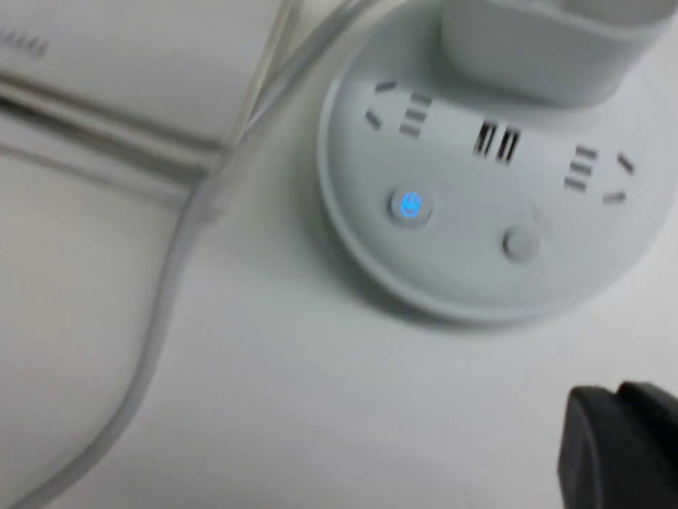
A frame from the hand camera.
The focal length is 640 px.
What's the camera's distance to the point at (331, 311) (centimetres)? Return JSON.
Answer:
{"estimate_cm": 26.6}
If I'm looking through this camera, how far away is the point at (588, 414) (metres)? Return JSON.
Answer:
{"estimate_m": 0.104}
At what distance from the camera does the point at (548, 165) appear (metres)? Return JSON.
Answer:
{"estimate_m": 0.243}
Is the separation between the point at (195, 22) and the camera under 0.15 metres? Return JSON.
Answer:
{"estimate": false}
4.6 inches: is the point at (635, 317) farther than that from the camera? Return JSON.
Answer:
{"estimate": true}
